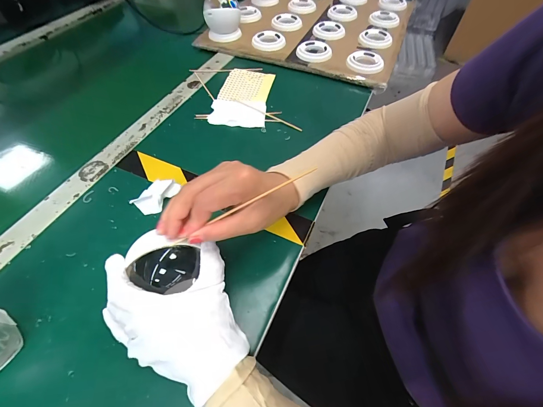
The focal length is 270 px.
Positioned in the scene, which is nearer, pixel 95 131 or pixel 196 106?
pixel 196 106

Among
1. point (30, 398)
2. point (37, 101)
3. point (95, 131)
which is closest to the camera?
point (30, 398)

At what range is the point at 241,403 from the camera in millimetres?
204

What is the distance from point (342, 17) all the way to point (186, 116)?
0.52 meters

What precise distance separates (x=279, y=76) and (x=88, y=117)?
0.97 metres

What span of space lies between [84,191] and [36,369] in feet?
0.70

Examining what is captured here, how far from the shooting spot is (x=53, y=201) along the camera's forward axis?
1.207ft

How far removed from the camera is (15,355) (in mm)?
260

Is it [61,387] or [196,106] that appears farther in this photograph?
[196,106]

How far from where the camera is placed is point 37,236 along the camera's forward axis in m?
0.34

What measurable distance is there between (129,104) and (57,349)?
1088 mm

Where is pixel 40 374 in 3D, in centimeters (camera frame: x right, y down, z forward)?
(-21.3, 15.8, 25.2)

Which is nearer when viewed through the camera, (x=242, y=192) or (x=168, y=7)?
(x=242, y=192)

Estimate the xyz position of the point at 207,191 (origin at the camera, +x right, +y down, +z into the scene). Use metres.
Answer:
(-0.053, -0.010, 0.223)

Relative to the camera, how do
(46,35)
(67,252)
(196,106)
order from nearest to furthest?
(67,252)
(196,106)
(46,35)

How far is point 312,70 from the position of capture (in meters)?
0.55

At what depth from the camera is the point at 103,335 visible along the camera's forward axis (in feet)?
0.88

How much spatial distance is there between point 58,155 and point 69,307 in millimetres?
1288

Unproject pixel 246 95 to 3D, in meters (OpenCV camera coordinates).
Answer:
(-0.047, -0.203, 0.511)

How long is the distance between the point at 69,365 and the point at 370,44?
2.425 feet

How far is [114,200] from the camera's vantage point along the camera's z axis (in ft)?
1.20

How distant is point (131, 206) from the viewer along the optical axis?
1.175 ft

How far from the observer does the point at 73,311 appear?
28.3cm
